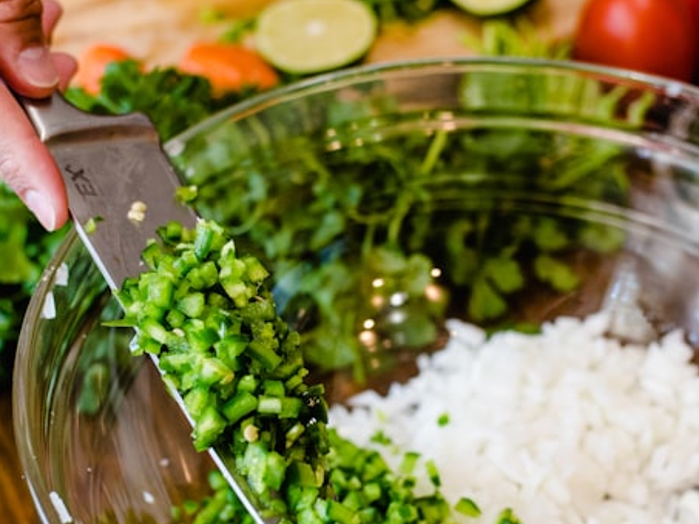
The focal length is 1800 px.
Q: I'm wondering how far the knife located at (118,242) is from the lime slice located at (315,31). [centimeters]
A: 23.3 centimeters
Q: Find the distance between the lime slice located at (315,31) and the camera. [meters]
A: 0.730 meters
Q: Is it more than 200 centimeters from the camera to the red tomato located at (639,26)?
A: No
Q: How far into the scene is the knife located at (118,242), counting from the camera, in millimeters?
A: 524 millimeters
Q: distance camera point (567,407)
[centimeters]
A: 58.7 centimeters
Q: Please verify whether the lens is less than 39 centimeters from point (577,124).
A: No
